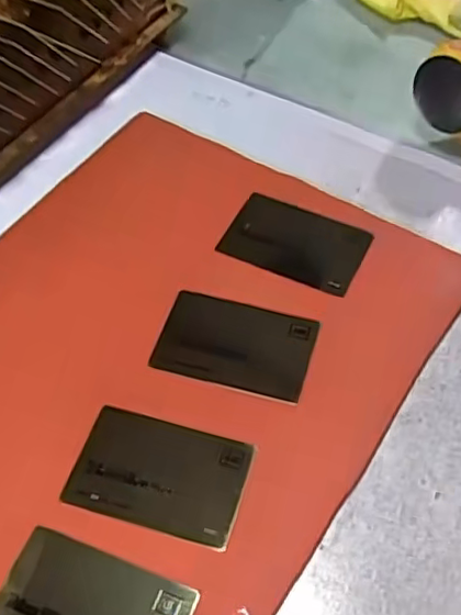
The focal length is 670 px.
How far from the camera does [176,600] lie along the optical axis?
30.3 centimetres

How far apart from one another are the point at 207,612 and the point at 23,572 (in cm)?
8.6

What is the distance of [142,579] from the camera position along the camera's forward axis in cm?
31.0

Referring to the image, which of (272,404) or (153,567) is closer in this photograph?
(153,567)

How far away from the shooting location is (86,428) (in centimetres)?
35.5

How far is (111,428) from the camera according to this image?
0.354 m

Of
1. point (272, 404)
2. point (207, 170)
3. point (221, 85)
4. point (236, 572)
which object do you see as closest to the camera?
point (236, 572)

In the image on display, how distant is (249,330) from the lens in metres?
0.376

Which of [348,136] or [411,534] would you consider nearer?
[411,534]

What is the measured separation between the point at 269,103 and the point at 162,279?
169mm

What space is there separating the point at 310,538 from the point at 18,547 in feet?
0.447

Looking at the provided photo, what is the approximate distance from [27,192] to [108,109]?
9.3cm

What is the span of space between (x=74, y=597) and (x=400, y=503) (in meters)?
0.157

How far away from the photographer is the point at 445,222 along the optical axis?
42.4 cm

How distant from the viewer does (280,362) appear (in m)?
0.362

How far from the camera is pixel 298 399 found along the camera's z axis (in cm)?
35.2

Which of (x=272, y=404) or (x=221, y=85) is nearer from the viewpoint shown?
(x=272, y=404)

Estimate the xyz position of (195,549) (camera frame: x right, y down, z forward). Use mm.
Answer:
(-15, 112, 313)

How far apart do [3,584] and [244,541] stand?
109mm

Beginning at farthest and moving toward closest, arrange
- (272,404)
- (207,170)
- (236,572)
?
(207,170) > (272,404) > (236,572)

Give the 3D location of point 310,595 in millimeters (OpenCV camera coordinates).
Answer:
(37, 131, 305)

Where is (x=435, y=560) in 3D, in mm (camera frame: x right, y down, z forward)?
(97, 119, 309)

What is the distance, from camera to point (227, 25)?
0.552 metres
